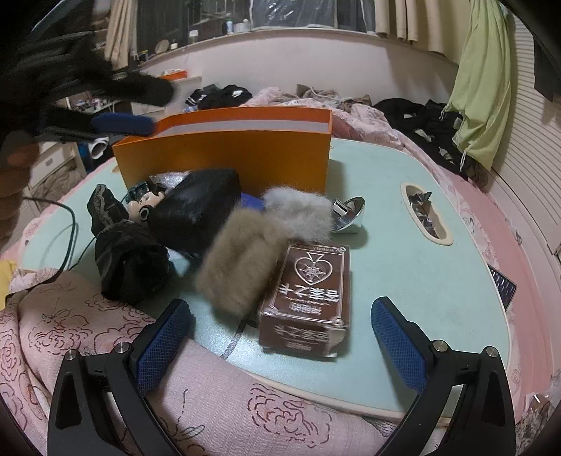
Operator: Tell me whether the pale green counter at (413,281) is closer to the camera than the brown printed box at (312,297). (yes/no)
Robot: no
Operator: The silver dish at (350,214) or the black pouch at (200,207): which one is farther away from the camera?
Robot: the silver dish
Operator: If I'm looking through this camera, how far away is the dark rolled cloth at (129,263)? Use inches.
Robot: roughly 3.6 in
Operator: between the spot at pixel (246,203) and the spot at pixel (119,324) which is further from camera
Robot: the spot at pixel (246,203)
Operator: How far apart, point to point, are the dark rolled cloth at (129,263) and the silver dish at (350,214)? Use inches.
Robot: roughly 5.6 in
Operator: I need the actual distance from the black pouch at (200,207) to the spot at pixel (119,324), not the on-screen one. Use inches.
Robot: roughly 3.0 in
